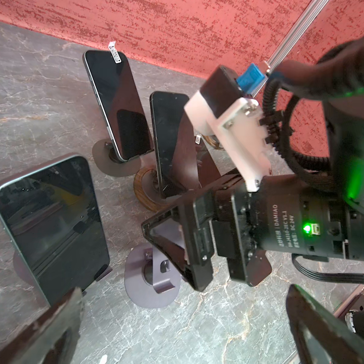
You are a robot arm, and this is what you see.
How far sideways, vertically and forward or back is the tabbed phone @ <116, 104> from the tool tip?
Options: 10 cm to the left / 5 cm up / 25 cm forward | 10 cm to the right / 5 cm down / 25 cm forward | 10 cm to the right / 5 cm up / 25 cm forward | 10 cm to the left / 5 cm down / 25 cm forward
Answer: 10 cm to the left / 5 cm up / 25 cm forward
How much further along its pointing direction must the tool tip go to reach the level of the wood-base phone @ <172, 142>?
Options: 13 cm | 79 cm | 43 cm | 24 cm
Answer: 24 cm
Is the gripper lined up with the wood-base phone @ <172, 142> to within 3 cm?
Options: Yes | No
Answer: Yes
